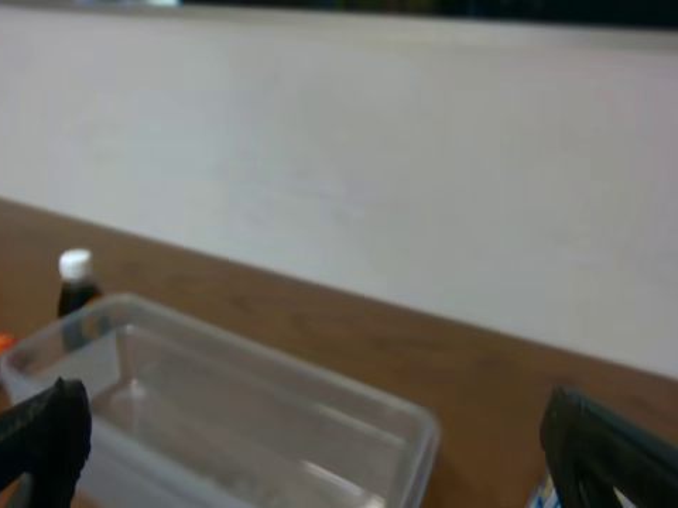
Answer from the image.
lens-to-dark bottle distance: 0.473 m
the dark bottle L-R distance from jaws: 0.243 m to the left
